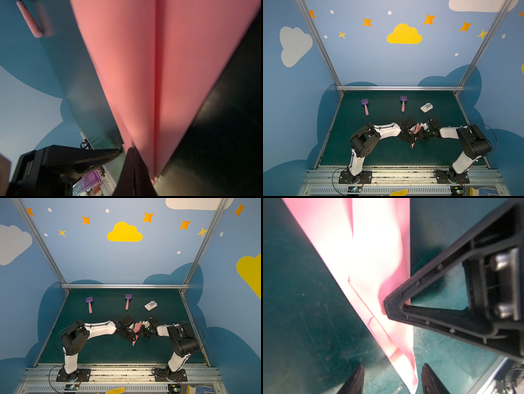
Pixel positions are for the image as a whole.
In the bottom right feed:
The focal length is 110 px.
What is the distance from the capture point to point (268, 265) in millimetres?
62

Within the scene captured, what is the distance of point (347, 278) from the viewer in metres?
0.079

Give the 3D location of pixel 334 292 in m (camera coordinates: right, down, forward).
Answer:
(-0.042, -0.002, 0.077)

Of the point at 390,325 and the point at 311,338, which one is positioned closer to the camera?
the point at 311,338

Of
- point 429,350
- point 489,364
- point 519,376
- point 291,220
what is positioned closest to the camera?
point 291,220

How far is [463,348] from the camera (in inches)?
5.84

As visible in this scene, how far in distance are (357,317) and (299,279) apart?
4.3 centimetres

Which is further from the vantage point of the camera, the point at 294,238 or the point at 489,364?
the point at 489,364

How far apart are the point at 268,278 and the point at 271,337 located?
3.4cm

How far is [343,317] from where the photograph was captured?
0.271 feet

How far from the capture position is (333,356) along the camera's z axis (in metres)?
0.084

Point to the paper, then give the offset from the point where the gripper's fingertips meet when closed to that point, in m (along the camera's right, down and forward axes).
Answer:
(373, 257), offset (-0.014, -0.081, -0.009)

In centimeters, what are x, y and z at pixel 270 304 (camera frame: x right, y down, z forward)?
(-7.4, 0.5, 6.5)

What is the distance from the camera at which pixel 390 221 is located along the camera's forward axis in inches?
3.29

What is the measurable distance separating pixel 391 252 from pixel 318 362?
0.315 ft

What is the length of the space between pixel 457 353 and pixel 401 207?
16.8 centimetres

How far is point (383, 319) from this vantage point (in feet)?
0.309

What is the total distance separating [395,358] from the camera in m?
0.106
